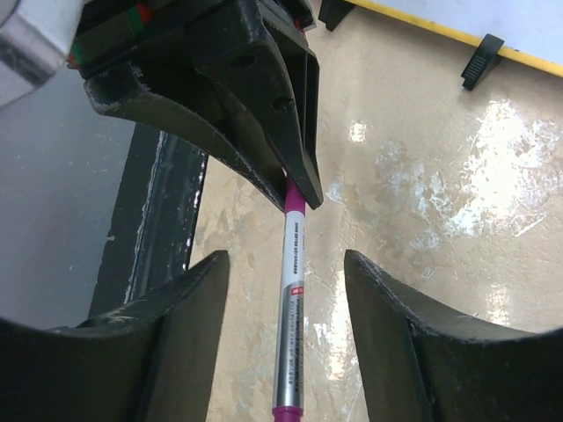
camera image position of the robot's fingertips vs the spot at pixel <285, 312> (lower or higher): Higher.
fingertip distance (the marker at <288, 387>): 51 millimetres.
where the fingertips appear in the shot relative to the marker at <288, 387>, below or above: Above.
